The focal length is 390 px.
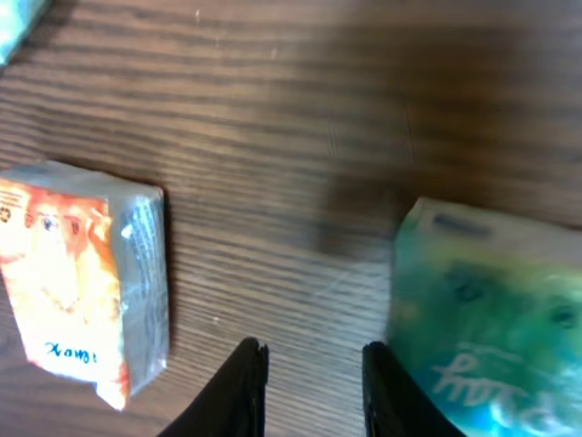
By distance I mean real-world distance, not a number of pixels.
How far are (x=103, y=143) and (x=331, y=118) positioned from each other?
3.12 inches

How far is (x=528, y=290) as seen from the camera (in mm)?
73

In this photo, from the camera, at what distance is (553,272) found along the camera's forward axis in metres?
0.073

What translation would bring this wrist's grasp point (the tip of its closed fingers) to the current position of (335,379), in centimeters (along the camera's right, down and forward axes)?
(0.7, 2.0, 3.7)

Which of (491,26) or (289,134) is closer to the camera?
(491,26)

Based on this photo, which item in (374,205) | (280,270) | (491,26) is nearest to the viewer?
(491,26)

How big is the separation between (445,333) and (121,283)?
0.302ft

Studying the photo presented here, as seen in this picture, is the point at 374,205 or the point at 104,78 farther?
the point at 104,78

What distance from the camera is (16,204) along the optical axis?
0.120 metres

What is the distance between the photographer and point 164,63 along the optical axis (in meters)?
0.114

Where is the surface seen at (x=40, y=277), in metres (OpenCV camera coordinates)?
(-0.078, 0.019, 0.130)

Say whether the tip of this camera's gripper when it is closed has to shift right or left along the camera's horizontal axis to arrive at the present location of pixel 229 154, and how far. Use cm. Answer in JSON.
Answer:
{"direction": "left", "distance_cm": 2.5}

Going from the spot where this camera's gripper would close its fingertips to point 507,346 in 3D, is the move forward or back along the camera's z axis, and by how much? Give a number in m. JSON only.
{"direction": "back", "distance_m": 0.019}

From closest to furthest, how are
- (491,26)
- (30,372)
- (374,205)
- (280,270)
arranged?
(491,26) → (374,205) → (280,270) → (30,372)

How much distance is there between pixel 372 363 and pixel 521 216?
0.050 meters

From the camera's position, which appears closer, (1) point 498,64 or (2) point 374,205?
(1) point 498,64

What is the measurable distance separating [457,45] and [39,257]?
130 mm

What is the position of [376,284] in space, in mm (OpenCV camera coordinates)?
(25, 19, 112)

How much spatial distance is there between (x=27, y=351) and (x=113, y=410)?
61 millimetres

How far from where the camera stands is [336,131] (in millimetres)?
101

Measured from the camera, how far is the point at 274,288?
12.7 centimetres

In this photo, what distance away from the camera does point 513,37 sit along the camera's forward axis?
7.8cm

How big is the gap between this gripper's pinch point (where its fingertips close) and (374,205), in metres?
0.041

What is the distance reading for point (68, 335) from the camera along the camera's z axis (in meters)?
0.138

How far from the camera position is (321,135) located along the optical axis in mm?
102

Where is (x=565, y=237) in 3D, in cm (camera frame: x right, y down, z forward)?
(6.2, 0.4, 8.4)
